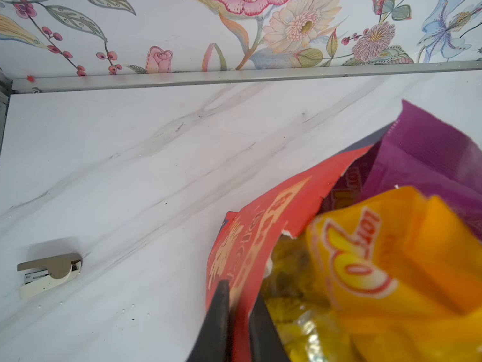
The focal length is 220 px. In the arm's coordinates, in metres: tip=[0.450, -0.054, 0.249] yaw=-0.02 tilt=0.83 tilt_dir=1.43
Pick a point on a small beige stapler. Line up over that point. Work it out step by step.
Small beige stapler: pixel (59, 269)
Going straight down, the gripper lands at: (238, 292)
Offset right in the picture: about -0.196 m
Offset up in the picture: about 0.001 m
Picture right, in the arm's axes = (cos(yaw), sin(yaw)) = (cos(-0.02), sin(-0.02)) = (1.000, -0.020)
Picture up, in the arm's axes = (-sin(yaw), cos(yaw)) = (0.020, 1.000)
Move = offset right * picture right + offset up * picture up = -0.196 * (1.000, -0.020) + 0.001 * (0.020, 1.000) = (-0.196, 0.005) m
New position = tip + move = (0.450, -0.054) + (-0.196, 0.005) = (0.254, -0.049) m
Distance to move = sqrt((-0.196)^2 + 0.005^2) = 0.196 m
Lined up before moving (within 0.02 m)? 0.196 >= 0.02, so no
